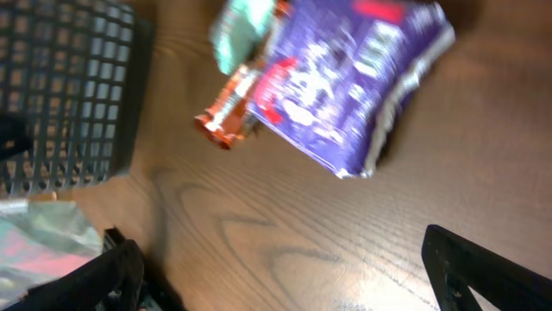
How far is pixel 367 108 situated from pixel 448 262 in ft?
0.423

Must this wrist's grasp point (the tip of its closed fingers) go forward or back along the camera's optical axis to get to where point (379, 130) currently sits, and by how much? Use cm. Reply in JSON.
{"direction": "forward", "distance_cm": 11.4}

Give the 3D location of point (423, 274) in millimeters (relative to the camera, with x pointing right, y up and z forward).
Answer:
(115, -92, 214)

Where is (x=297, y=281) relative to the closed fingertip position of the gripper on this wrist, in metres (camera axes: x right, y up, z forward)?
(0.026, -0.097, 0.196)

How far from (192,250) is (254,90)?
27.5 centimetres

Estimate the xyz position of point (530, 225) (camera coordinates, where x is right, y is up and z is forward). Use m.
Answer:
(0.162, -0.045, 0.176)

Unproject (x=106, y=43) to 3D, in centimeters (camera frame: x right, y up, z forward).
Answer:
(-28.0, 18.5, 46.4)

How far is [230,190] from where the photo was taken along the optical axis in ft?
1.205

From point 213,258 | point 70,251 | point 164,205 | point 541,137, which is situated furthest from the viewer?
point 70,251

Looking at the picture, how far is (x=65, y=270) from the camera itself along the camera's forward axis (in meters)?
0.831

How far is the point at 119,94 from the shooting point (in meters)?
0.512

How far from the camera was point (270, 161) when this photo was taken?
324 millimetres

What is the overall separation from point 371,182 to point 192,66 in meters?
0.333

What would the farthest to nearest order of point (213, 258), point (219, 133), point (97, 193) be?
point (97, 193) → point (213, 258) → point (219, 133)

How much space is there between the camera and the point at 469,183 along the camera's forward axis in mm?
197

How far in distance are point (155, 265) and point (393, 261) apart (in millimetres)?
418

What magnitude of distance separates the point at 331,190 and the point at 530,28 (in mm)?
184

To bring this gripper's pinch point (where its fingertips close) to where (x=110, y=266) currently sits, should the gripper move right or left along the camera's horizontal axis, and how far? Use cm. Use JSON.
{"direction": "left", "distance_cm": 4.6}

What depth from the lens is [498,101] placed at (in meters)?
0.189

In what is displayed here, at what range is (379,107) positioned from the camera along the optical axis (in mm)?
195

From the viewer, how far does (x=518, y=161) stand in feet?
0.591

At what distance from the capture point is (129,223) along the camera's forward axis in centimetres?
56.9

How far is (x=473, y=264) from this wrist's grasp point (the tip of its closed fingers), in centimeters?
5.7

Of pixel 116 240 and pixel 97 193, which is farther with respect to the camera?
pixel 97 193

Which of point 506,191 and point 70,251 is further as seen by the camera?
point 70,251

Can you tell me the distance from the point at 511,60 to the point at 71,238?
1095 millimetres

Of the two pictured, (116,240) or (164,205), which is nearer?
(164,205)
